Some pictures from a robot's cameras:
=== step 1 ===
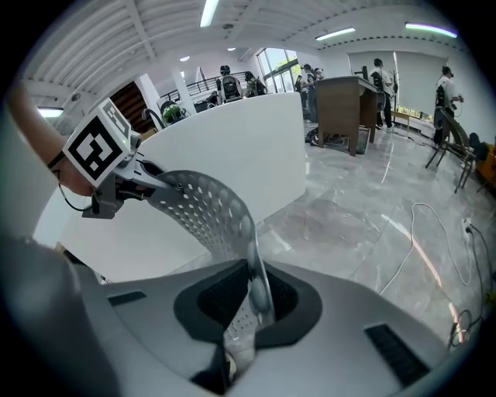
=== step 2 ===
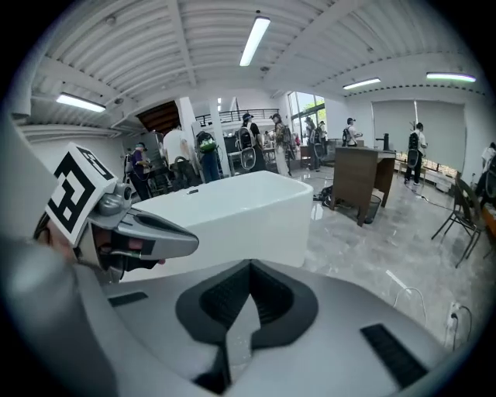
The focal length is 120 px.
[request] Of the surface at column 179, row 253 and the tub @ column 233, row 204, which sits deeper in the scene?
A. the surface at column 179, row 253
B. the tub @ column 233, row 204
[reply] B
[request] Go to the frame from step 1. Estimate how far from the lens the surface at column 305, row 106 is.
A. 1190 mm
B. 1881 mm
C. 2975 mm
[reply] C
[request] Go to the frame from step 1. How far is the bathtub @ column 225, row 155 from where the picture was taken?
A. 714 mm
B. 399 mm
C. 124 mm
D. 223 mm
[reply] B
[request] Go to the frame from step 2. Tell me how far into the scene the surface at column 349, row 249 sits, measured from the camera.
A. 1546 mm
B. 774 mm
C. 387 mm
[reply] B
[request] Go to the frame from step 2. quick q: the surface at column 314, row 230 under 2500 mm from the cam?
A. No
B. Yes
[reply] B
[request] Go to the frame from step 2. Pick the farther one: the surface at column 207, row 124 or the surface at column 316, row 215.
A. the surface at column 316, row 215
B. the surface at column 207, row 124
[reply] B
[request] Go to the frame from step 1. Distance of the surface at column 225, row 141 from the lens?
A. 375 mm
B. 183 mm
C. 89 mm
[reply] A
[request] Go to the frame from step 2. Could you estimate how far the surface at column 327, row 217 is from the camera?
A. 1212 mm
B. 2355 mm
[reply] A
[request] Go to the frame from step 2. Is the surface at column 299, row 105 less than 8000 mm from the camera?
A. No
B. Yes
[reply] B
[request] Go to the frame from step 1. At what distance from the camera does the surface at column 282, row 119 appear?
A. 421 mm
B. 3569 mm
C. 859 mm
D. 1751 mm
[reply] A
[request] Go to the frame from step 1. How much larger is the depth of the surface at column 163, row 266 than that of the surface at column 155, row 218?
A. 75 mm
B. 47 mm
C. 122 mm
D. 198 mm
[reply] C
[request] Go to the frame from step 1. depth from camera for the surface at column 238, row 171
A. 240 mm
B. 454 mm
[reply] B
